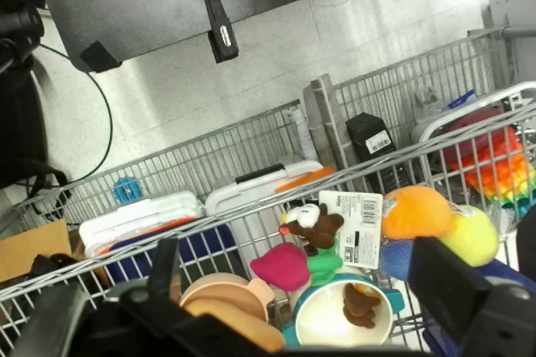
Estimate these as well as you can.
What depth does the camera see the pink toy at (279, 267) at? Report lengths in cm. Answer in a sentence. From the viewpoint of this photo, the pink toy at (279, 267) is 54.6 centimetres away.
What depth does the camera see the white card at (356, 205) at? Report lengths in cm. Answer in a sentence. From the viewpoint of this photo, the white card at (356, 205) is 52.9 centimetres away.
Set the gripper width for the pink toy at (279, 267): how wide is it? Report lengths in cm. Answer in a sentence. The pink toy at (279, 267) is approximately 6.3 centimetres in width.
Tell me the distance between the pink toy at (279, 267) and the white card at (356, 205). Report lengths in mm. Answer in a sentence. The pink toy at (279, 267) and the white card at (356, 205) sit about 125 millimetres from each other.
